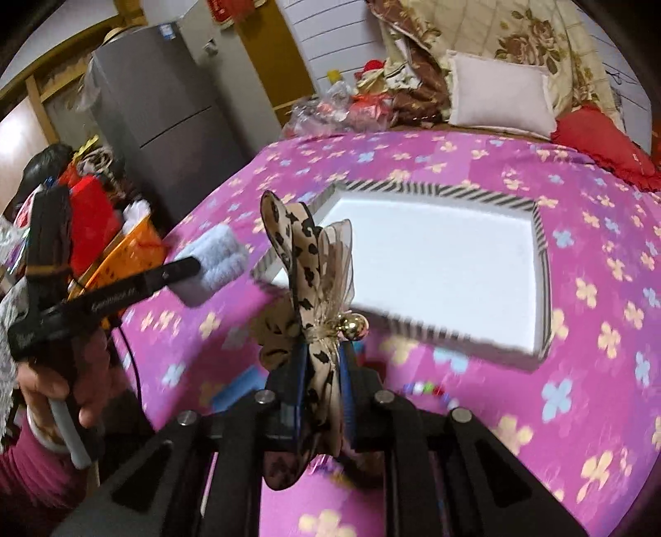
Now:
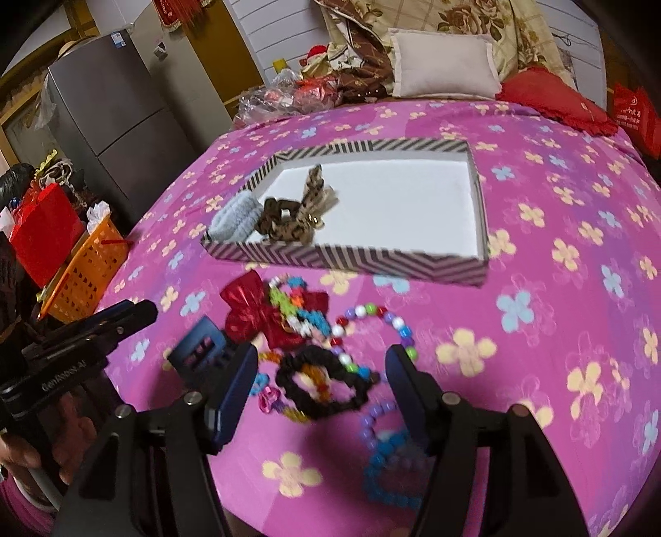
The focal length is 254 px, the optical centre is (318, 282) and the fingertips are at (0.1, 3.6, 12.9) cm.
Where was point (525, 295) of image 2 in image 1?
[567, 384]
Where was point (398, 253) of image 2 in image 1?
[467, 340]
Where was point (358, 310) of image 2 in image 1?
[416, 387]
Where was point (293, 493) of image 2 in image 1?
out of view
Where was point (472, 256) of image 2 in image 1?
[534, 352]
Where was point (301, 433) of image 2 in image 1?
[344, 496]
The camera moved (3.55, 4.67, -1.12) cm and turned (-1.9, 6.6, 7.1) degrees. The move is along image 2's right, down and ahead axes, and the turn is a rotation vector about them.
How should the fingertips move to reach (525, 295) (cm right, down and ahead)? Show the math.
Match in image 1: (567, 384)
Lens distortion: too large to triangulate
Estimated depth ~ 16.1 cm
Right of the camera ~ 17.4 cm
Down from the camera ~ 1.1 cm
Offset = (right, down, depth) - fingertips = (17.4, 1.1, 16.1) - (0.1, 3.6, 12.9) = (17.3, -2.5, 3.2) cm
Between the fingers? no
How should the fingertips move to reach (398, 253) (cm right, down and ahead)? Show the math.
Match in image 1: (467, 340)
Lens distortion: too large to triangulate
Estimated depth ~ 18.8 cm
Right of the camera ~ 6.2 cm
Down from the camera ~ -2.3 cm
Offset = (right, down, depth) - fingertips = (6.2, -2.3, 18.8) - (0.1, 3.6, 12.9) = (6.1, -5.9, 5.9) cm
Between the fingers? no
